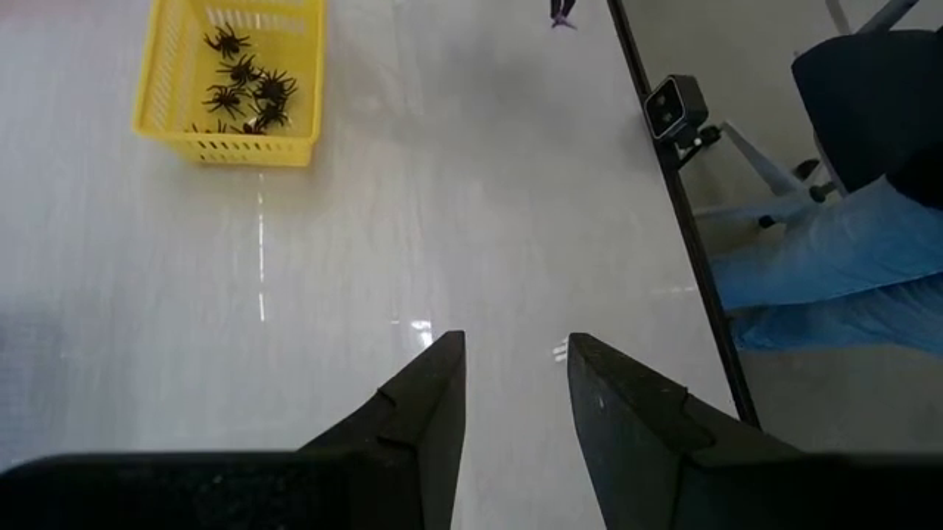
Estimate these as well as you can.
Prompt: would 30 inches of forward travel leave the gripper short of the yellow basket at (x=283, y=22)
Response: no

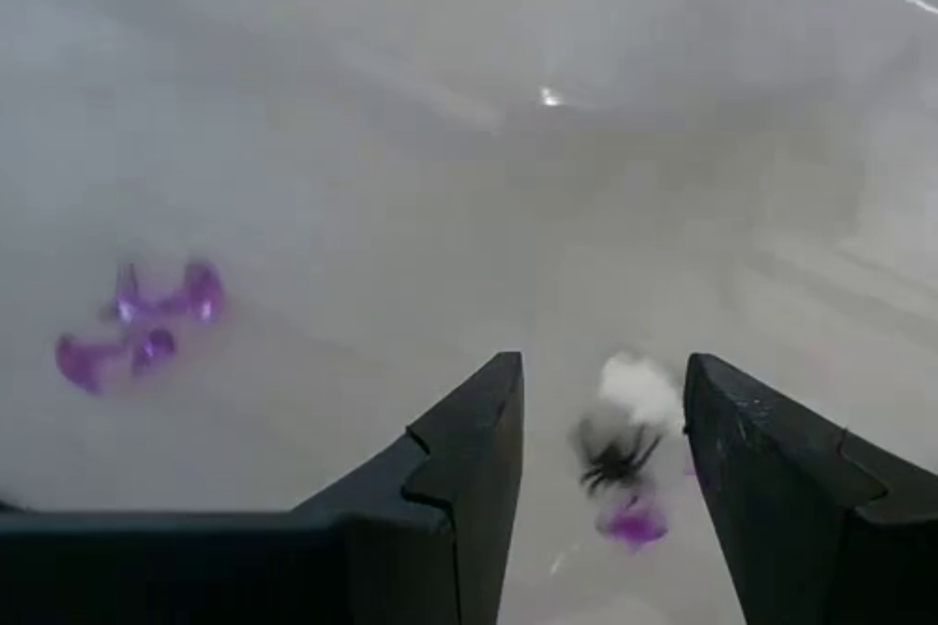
Prompt: would 1 inch of forward travel leave the gripper short of the black spider at (x=613, y=466)
Response: yes

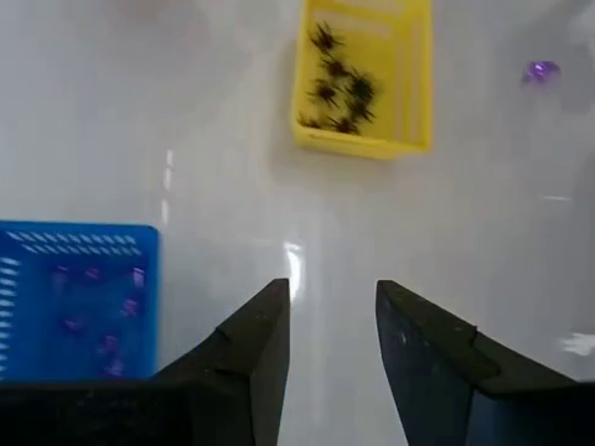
Prompt: would 7 inches of forward travel leave the gripper short of the yellow basket at (x=382, y=26)
Response: yes

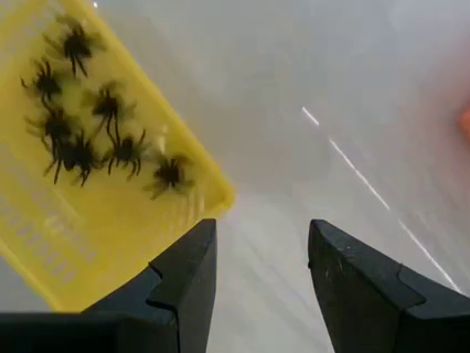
Prompt: would 6 inches of forward travel leave the gripper short of the yellow basket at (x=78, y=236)
Response: no

